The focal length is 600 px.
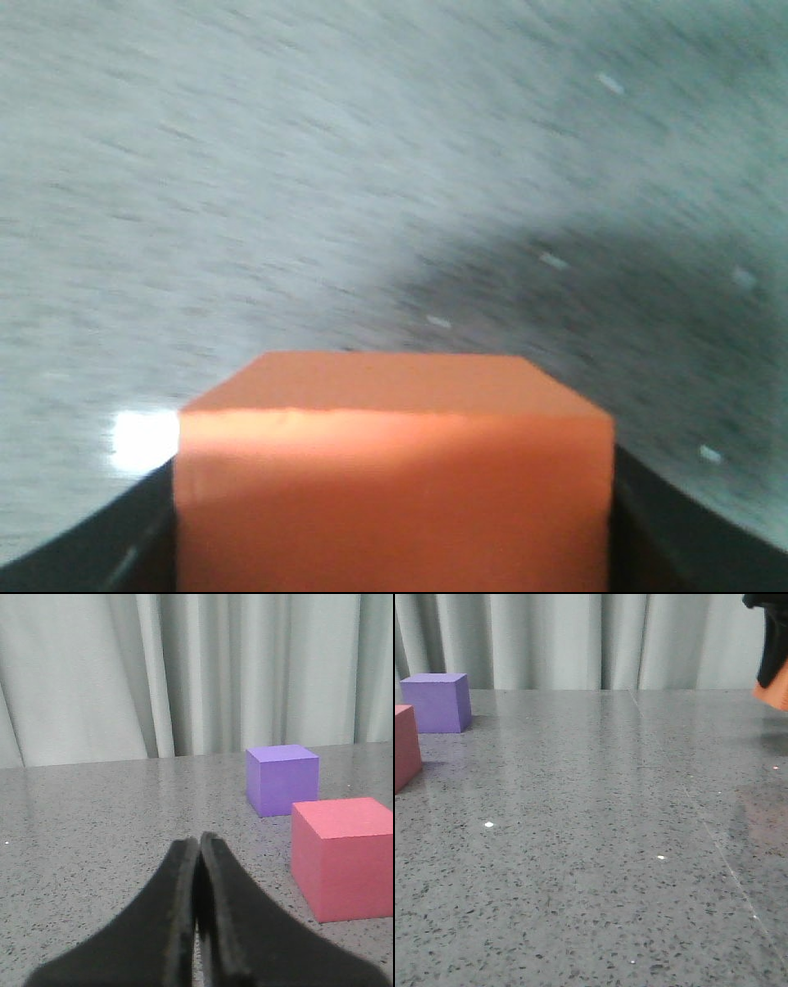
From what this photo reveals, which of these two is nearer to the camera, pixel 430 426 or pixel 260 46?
pixel 430 426

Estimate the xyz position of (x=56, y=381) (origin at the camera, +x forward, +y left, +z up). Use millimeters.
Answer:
(201, 109, -33)

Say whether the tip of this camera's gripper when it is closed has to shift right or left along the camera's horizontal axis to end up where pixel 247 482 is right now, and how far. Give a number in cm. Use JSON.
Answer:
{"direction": "left", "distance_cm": 2.2}

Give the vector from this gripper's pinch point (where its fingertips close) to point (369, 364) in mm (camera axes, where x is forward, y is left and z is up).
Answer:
(2, 7, 16)

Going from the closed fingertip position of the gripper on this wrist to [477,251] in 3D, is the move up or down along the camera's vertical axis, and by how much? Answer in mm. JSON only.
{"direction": "up", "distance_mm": 41}

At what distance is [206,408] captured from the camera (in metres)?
0.08

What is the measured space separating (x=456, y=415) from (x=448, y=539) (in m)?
0.02

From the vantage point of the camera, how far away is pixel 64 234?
201mm

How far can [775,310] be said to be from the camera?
0.18m

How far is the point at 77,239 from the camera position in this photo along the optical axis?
201mm

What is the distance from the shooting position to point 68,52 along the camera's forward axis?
201 mm

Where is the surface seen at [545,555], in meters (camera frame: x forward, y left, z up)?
(0.081, -0.021, -0.036)

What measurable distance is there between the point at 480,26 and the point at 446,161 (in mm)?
42

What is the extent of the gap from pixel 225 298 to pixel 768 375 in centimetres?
16.5

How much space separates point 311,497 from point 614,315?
0.13 m

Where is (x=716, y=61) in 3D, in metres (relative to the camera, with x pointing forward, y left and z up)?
(0.180, -0.096, 0.064)

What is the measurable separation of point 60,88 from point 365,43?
0.334 ft

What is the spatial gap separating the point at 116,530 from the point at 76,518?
0.499 ft

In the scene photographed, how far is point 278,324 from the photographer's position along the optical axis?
0.19 m

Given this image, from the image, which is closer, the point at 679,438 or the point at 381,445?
the point at 381,445

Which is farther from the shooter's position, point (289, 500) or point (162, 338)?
point (162, 338)

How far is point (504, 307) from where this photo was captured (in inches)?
7.33

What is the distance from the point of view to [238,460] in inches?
3.16

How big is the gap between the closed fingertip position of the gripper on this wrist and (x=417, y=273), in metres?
0.08

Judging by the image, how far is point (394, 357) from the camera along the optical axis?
0.13m
